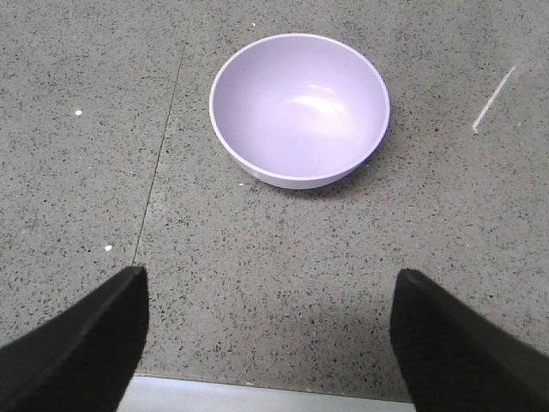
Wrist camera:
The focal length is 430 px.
Q: Would you say the bowl located at (301, 108) is left or right of the gripper?
A: right
Q: How far does the bowl located at (301, 108) lie from the point of view of this shot? I need it in cm. Number only.
A: 36.4
Q: Gripper frame: the bowl located at (301, 108)'s up/down offset from the tool axis? I need it in cm. Number only. Count down as positive.
A: -0.7
